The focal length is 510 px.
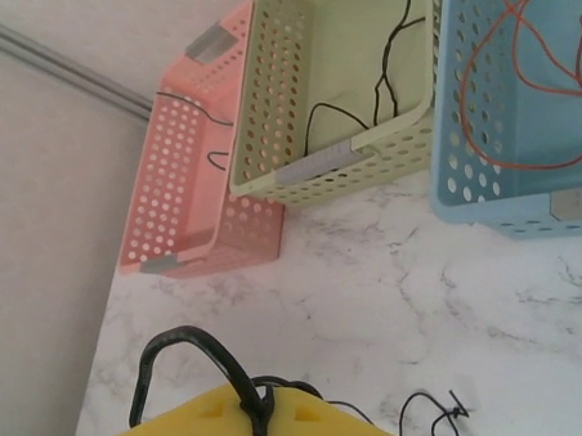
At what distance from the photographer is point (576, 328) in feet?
0.969

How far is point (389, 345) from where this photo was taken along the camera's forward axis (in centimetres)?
38.2

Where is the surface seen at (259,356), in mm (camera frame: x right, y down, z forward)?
(-30, 132, 482)

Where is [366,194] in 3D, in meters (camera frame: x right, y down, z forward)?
(0.065, -0.020, 0.449)

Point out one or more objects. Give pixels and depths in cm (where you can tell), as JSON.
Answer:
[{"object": "blue basket", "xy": [451, 100], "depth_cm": 31.4}, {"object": "red-orange cable", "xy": [565, 30]}]

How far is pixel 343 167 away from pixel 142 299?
416 millimetres

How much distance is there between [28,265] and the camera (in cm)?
77.5

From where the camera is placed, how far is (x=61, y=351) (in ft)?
2.578

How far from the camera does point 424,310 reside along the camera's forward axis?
370mm

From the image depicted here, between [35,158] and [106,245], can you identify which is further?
[106,245]

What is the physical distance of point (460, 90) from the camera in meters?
0.321

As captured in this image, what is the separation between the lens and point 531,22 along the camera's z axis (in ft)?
1.229

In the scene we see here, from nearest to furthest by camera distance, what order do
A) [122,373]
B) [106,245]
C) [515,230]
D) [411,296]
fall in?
[515,230] → [411,296] → [122,373] → [106,245]

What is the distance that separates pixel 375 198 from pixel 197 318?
26.6 cm

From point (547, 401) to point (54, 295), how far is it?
726 millimetres

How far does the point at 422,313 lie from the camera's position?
0.370 m

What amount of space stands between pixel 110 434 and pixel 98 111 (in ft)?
1.809

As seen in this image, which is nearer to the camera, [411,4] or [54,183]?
[411,4]
